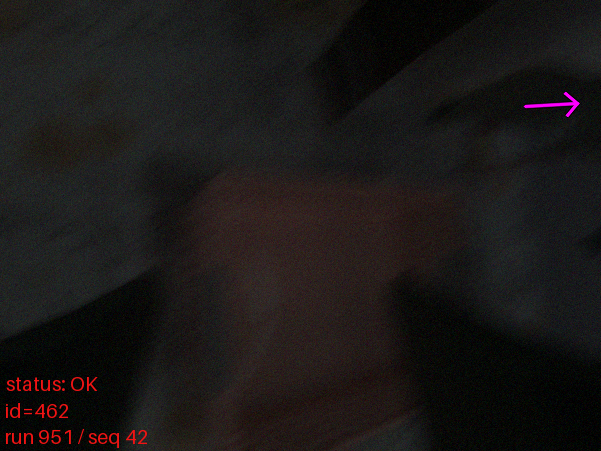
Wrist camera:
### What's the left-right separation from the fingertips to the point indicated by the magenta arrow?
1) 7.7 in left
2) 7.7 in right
2

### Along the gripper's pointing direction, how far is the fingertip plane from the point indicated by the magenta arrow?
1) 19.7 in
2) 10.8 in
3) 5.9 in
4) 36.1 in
3

